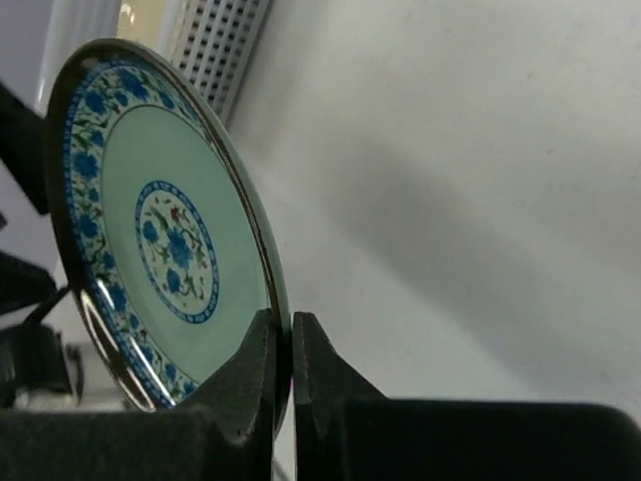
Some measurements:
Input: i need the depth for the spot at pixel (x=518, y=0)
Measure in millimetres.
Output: 285 millimetres
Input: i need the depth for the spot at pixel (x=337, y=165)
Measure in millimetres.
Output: 374 millimetres
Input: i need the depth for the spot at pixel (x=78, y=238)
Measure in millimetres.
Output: 244 millimetres
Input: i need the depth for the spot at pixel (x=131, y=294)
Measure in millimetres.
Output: 241 millimetres
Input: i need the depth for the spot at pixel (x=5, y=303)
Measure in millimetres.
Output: 206 millimetres
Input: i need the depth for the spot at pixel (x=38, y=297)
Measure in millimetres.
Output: 208 millimetres
